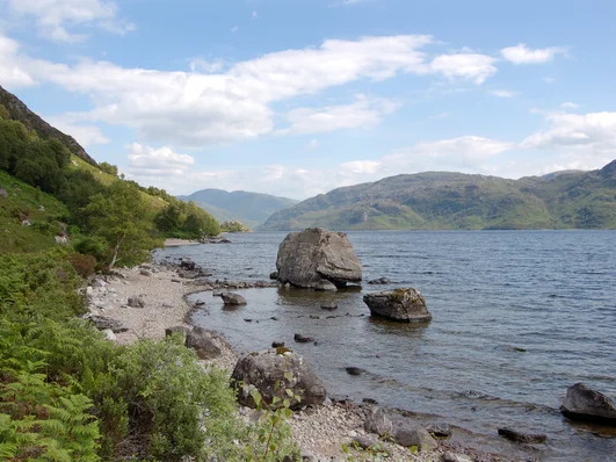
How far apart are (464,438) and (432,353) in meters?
10.7

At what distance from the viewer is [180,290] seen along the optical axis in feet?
167

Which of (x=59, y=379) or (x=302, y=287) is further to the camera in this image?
(x=302, y=287)

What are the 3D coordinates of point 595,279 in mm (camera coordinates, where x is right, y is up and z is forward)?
(42055, -7060, 63997)

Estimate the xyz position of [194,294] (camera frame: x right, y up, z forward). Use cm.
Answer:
(-1293, -721, 4989)

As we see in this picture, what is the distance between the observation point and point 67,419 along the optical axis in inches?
322

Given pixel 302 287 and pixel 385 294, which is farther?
pixel 302 287

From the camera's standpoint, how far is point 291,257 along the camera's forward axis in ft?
185

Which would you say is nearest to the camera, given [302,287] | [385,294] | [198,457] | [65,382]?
[198,457]

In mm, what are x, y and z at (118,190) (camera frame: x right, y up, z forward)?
(-21223, 4475, 49252)

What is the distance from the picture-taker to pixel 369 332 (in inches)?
1304

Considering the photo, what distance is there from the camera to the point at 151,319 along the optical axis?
1295 inches

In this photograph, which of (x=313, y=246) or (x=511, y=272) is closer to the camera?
(x=313, y=246)

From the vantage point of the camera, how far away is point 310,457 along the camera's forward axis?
13232mm

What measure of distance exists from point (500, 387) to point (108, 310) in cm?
2697

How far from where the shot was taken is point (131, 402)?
32.3 feet

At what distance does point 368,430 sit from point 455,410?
497 centimetres

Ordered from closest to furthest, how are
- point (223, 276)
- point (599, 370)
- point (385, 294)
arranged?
point (599, 370) < point (385, 294) < point (223, 276)

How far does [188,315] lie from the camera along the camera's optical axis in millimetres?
37606

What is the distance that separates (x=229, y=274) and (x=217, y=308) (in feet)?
93.5

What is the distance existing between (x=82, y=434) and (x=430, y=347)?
24.7 metres

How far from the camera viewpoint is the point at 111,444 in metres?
8.49

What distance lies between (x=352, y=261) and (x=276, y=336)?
1011 inches
